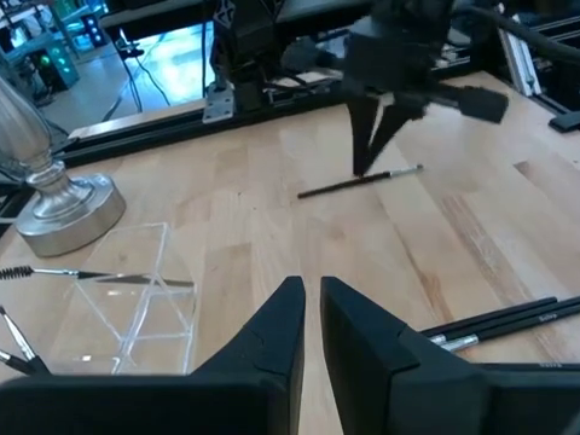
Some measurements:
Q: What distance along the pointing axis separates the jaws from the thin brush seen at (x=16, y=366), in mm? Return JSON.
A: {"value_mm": 92}
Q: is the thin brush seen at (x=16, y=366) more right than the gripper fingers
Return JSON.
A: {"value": false}
